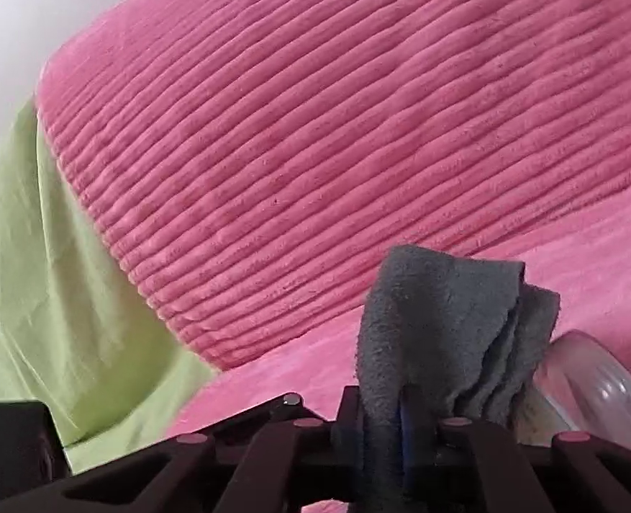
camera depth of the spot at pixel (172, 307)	22.6 inches
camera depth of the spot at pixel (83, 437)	28.9 inches
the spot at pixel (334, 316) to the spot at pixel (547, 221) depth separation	3.6 inches
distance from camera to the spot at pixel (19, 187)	24.2 inches
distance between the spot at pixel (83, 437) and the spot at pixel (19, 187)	14.8 inches
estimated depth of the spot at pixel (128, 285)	23.7 inches
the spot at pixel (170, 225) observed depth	20.9 inches
